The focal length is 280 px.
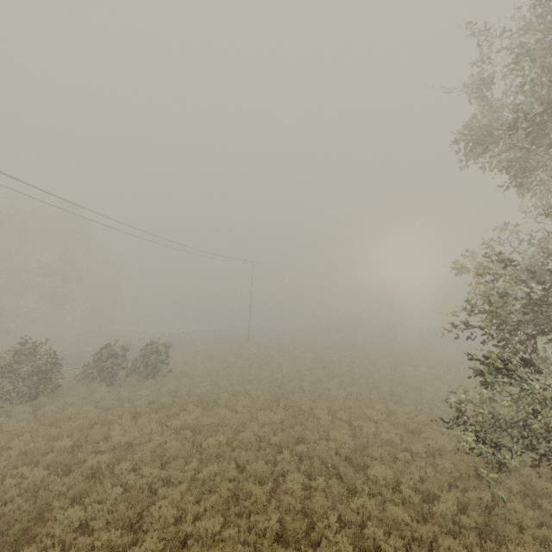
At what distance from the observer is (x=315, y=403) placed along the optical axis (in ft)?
50.1

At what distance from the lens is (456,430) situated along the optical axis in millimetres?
11836

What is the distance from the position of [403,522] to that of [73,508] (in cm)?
818

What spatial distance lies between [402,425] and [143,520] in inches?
403

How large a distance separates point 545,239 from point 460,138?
18.5 feet

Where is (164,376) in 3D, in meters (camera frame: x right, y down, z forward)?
(-8.04, 7.23, 19.86)

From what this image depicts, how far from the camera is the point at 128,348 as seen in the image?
1848 cm

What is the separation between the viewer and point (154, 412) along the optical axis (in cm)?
1402

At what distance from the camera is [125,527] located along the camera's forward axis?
660cm

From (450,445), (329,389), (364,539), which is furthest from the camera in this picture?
(329,389)

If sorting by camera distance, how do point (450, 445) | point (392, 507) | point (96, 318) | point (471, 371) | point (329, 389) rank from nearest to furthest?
point (392, 507) < point (450, 445) < point (329, 389) < point (471, 371) < point (96, 318)

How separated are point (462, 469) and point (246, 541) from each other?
700cm

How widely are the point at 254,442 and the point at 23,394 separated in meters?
12.1

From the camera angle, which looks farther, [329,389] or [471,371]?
[471,371]

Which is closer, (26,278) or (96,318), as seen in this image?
(26,278)

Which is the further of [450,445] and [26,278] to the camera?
[26,278]

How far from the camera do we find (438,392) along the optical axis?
56.9 ft

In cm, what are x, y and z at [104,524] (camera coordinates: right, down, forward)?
(-422, 613, 680)

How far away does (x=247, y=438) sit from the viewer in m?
10.4

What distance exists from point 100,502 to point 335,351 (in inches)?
1109
